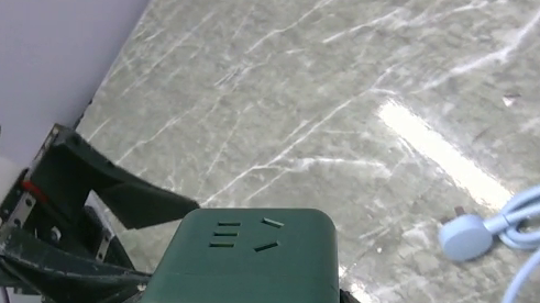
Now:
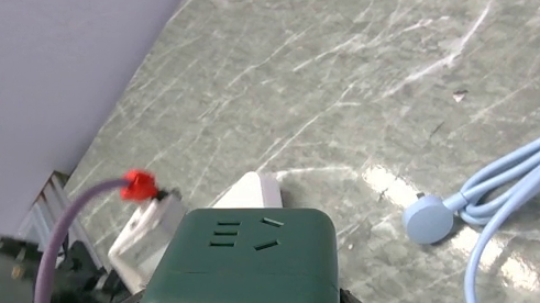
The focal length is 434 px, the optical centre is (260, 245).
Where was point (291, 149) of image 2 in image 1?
[319, 135]
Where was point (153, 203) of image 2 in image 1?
moved
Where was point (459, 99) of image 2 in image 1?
[509, 103]
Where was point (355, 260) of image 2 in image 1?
[384, 265]
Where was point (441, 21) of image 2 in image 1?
[498, 5]
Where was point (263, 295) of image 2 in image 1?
moved
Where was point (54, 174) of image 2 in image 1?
[55, 127]
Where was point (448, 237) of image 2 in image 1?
[483, 255]
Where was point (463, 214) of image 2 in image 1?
[503, 236]
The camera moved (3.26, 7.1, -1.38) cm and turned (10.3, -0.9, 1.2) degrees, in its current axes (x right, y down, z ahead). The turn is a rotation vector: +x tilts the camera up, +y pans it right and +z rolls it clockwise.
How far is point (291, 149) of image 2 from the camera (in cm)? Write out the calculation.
Same point in image 1: (319, 135)
Lens distortion: small
With the camera's turn undone = (319, 135) rotated by (-10.3, 0.9, -1.2) degrees = (323, 214)
Parallax in y = 214 − 149 = 65 px
Pixels from centre = 214 − 245 = -31 px
Depth = (focal length × move down − pixels from centre × move ahead) ÷ parallax = (434 × 7.1 − (-31) × (-1.38)) ÷ 65 = (3081.4 − 42.78) ÷ 65 = 3038.62 ÷ 65 = 46.7 cm
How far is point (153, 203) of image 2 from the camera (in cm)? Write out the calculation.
Same point in image 1: it moved, so can't triangulate
Depth ≈ 27.7 cm
